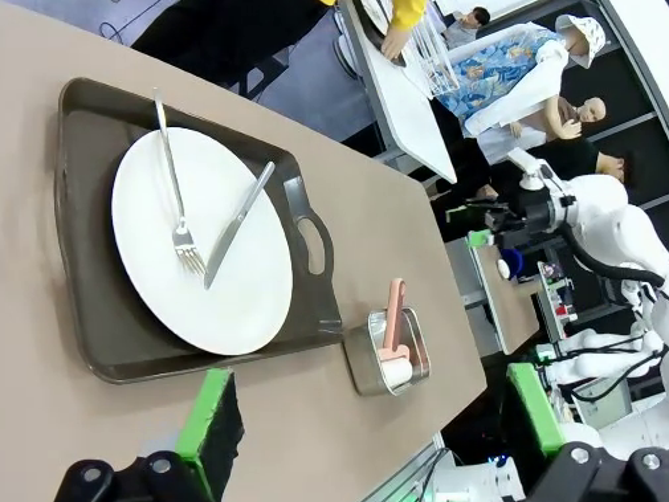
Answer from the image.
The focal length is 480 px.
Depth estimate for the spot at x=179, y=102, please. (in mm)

556

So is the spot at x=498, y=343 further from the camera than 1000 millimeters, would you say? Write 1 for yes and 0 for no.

1

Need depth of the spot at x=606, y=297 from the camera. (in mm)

4387

